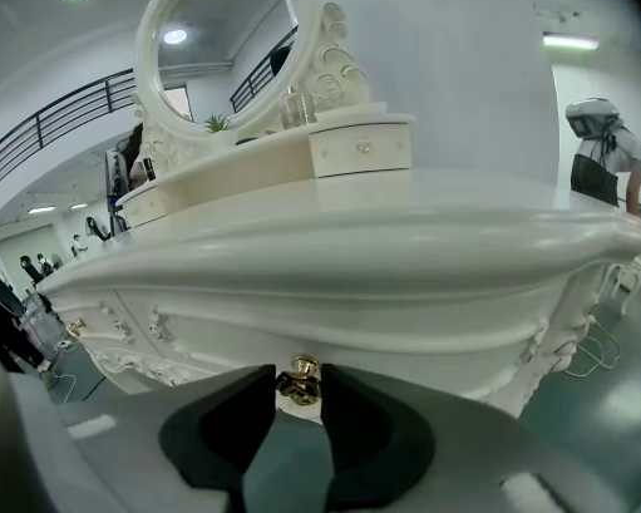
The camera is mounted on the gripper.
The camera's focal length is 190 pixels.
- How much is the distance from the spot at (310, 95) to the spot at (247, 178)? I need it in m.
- roughly 0.214 m
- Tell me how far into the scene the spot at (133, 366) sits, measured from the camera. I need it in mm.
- roughly 196 mm
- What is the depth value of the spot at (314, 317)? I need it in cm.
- roughly 10.2 cm
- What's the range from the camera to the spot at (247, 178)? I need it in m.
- roughly 0.388 m
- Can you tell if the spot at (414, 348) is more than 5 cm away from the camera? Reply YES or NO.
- YES
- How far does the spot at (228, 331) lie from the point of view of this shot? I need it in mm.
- roughly 114 mm
